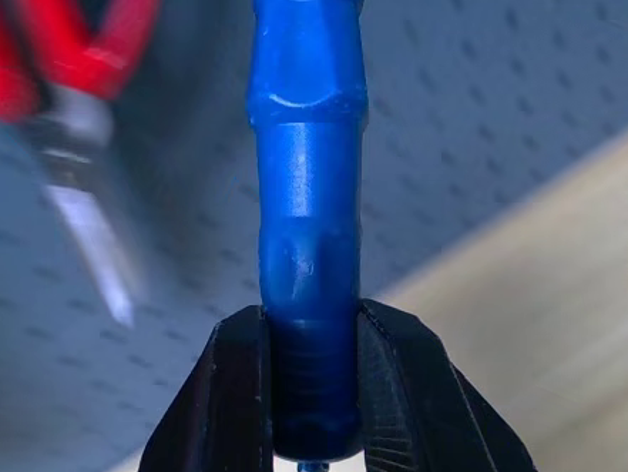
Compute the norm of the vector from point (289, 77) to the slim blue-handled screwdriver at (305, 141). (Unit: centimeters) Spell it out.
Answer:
one centimetre
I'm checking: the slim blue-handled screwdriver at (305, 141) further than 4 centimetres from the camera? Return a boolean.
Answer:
true
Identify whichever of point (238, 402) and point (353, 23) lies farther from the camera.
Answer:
point (353, 23)
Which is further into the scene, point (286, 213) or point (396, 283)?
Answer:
point (396, 283)
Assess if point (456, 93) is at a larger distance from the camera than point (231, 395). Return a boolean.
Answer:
true
